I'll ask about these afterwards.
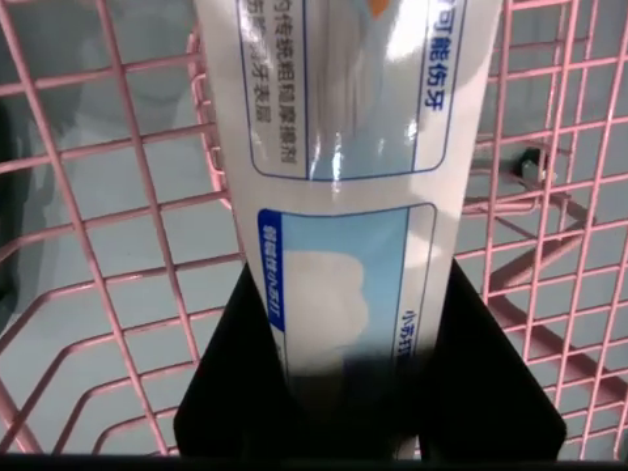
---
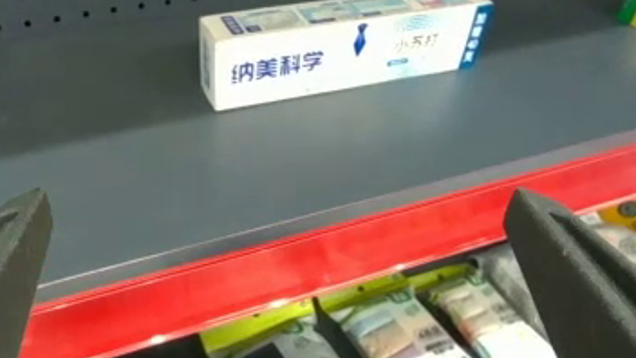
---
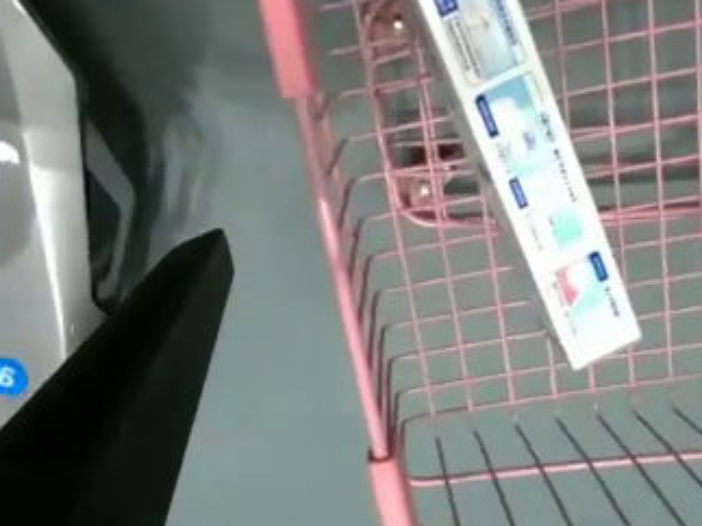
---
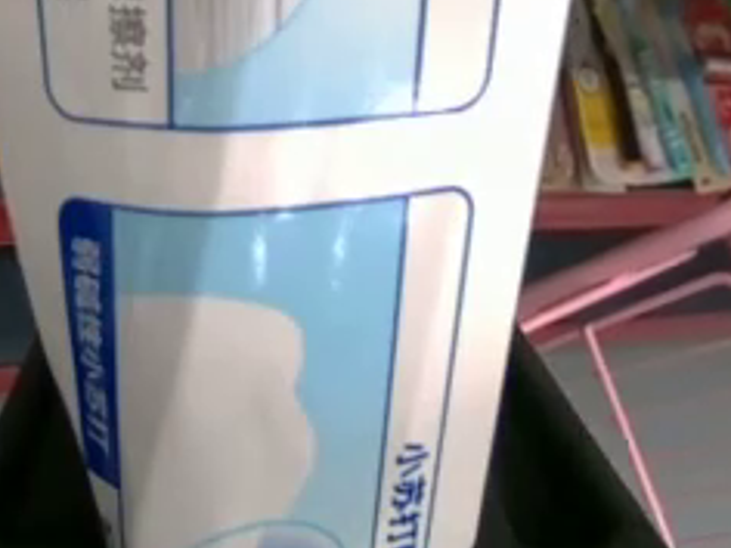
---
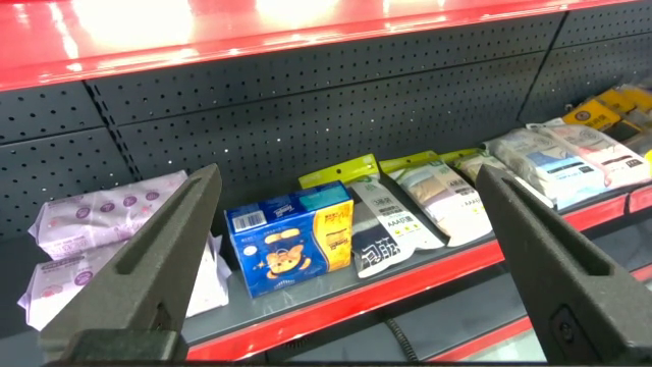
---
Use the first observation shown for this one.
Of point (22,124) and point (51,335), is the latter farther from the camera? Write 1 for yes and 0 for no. 1
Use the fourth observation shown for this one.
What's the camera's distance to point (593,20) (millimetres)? That's 955 millimeters.
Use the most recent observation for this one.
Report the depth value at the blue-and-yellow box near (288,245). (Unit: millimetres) It's about 438 millimeters away.
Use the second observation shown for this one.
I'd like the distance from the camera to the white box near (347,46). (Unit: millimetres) Maybe 447 millimeters.
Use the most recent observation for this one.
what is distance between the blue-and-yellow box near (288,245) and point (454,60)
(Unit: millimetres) Roughly 477 millimeters in a straight line.
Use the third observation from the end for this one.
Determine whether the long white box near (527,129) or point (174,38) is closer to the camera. Looks like the long white box near (527,129).
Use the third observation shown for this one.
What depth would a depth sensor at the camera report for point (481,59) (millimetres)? 309 millimeters.
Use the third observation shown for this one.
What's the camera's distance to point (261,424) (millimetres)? About 1171 millimeters from the camera.
